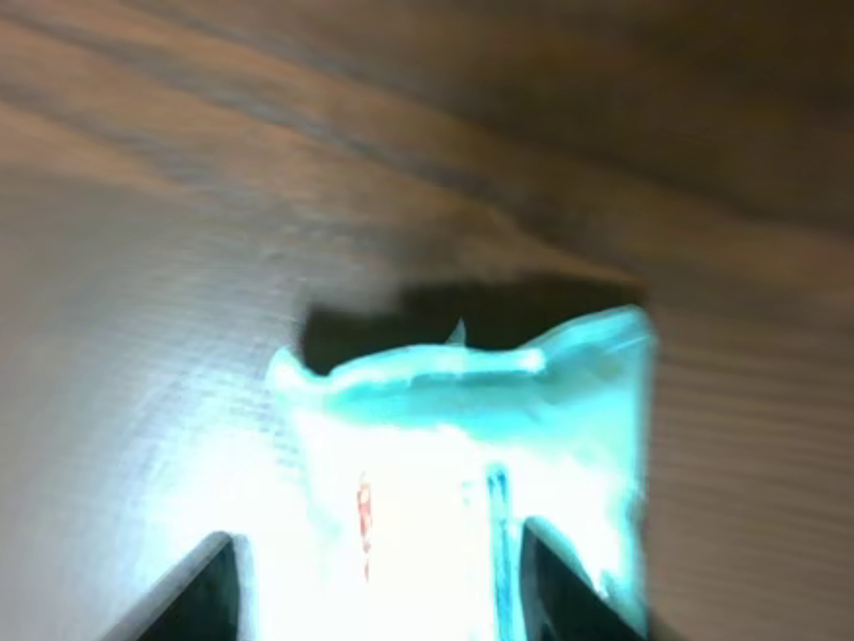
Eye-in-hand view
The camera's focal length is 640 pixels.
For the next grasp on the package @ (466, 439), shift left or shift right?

Right

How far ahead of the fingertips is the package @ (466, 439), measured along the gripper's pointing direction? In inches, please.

Approximately 1.6 inches

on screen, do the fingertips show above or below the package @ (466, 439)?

Below

